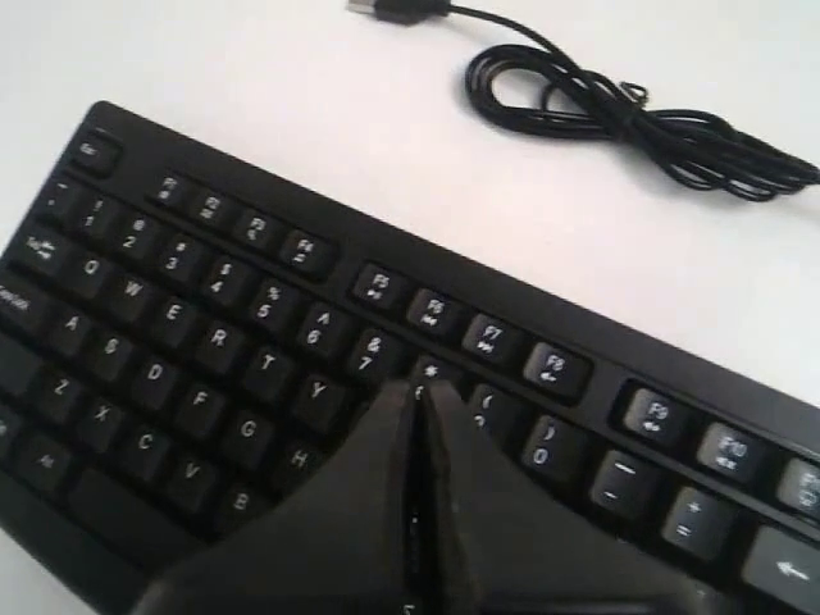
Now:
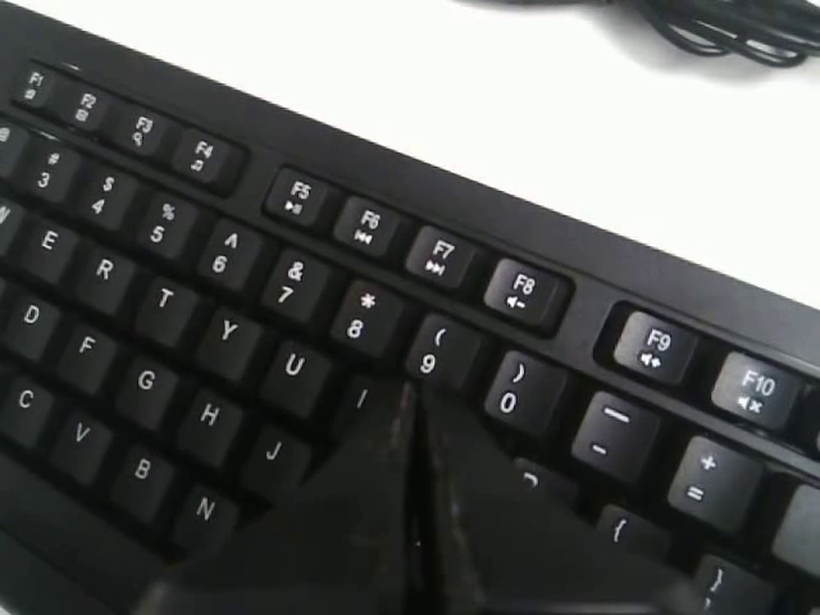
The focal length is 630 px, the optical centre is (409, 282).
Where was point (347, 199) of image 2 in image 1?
[418, 290]
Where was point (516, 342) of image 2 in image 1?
[548, 408]
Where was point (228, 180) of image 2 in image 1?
[324, 270]
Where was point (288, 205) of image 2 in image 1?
[370, 292]
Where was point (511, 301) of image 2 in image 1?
[545, 376]
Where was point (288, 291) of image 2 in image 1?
[368, 360]
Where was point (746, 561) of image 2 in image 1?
[723, 586]
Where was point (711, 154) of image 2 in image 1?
[701, 264]
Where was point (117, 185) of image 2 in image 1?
[234, 270]
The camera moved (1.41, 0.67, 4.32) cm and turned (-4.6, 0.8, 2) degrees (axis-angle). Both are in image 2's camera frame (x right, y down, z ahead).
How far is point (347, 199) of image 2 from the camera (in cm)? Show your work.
In image 1: (418, 290)
Lens distortion: small
Without the rotation = (418, 290) rotated by (4.6, -0.8, -2) degrees = (409, 239)
Parallax in x = 409 - 347 = 62 px
Pixels from centre = 409 - 409 = 0 px
Depth = (focal length × move right - pixels from centre × move ahead) / parallax = (630 × 1.41 - 0 × 4.32) / 62 = (888.3 - 0) / 62 = 888.3 / 62 = 14.3 cm
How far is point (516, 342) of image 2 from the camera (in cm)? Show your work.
In image 1: (548, 408)
Lens distortion: small
Without the rotation = (548, 408) rotated by (4.6, -0.8, -2) degrees = (541, 351)
Parallax in x = 541 - 516 = 25 px
Pixels from centre = 541 - 409 = 132 px
Depth = (focal length × move right - pixels from centre × move ahead) / parallax = (630 × 1.41 - 132 × 4.32) / 25 = (888.3 - 570.24) / 25 = 318.06 / 25 = 12.7 cm
